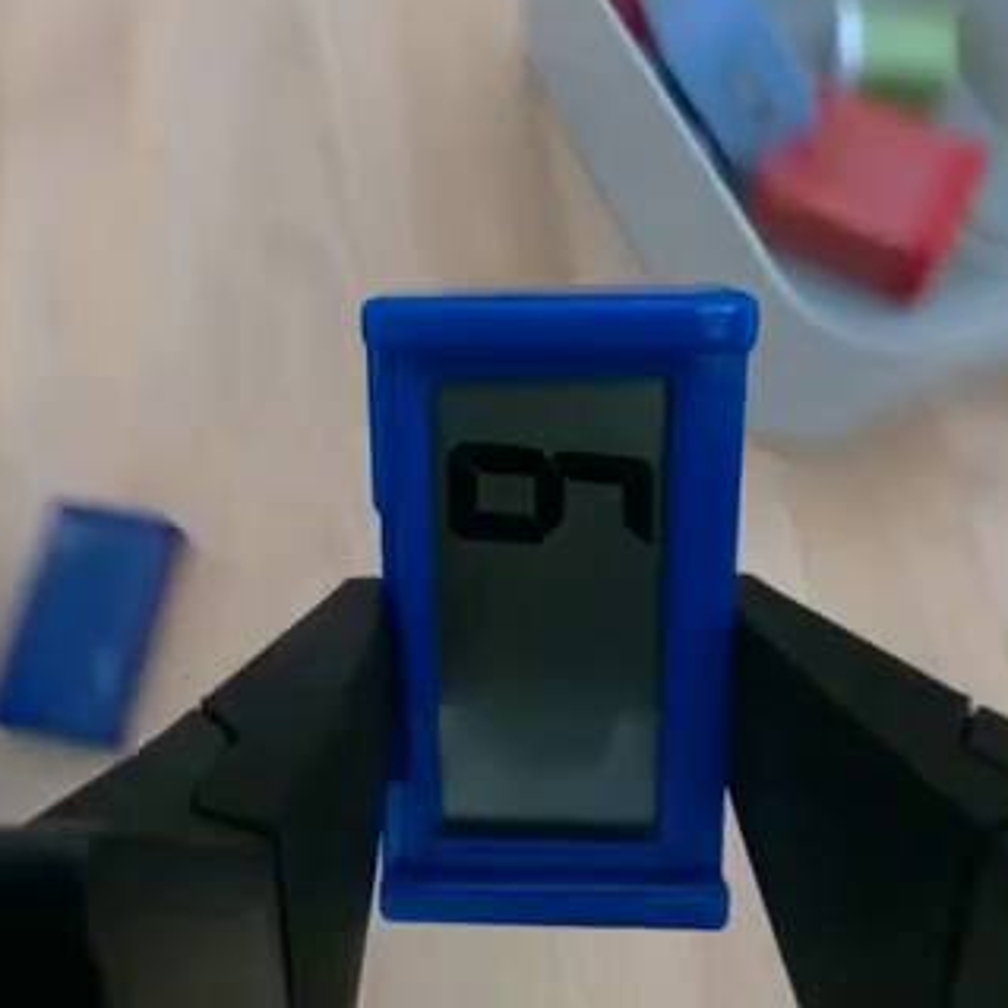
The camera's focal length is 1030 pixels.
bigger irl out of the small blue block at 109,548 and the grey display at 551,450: the small blue block
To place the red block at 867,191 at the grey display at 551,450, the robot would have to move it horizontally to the left in the image.
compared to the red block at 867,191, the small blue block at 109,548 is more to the left in this shot.
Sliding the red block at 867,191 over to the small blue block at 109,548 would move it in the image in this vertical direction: down.
